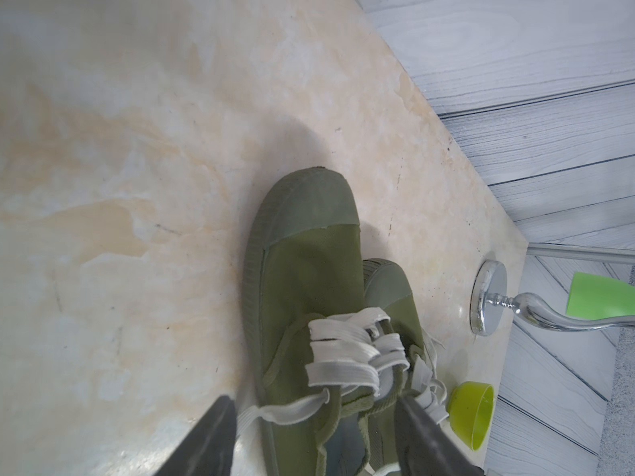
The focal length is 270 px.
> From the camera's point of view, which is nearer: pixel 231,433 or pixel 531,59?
Pixel 231,433
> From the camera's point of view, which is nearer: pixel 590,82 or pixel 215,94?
Pixel 215,94
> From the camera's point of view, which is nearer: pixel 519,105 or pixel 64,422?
Pixel 64,422
